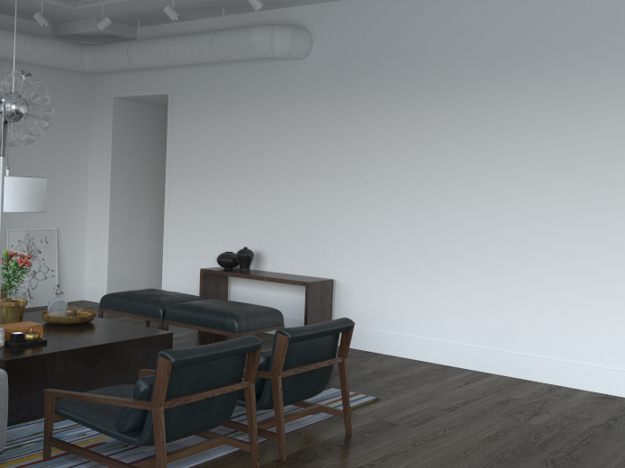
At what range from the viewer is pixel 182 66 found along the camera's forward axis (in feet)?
28.4

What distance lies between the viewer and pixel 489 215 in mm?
6534

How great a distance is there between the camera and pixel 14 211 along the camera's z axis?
448cm

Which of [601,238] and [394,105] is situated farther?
[394,105]

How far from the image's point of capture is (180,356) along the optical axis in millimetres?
3668

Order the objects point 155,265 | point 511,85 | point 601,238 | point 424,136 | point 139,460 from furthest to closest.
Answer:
point 155,265, point 424,136, point 511,85, point 601,238, point 139,460

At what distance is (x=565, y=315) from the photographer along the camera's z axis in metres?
6.18

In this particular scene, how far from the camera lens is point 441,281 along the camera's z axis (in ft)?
22.4

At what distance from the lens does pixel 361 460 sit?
4.38m

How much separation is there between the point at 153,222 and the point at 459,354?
4749 millimetres

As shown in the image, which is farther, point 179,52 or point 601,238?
point 179,52

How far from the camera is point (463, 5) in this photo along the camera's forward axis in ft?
21.7

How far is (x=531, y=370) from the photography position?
6.34m

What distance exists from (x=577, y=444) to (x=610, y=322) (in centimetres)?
148

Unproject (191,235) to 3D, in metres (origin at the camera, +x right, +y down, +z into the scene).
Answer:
(-1.30, 0.01, 8.63)

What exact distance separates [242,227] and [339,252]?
1.24 metres

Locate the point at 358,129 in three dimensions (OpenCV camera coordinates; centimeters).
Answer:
(43, -96, 729)

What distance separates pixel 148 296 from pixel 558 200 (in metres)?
3.53

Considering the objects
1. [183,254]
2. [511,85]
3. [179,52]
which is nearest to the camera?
[511,85]

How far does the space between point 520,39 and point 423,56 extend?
89 centimetres

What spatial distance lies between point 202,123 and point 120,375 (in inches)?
149

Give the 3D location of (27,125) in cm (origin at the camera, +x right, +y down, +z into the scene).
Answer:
(-210, -80, 588)
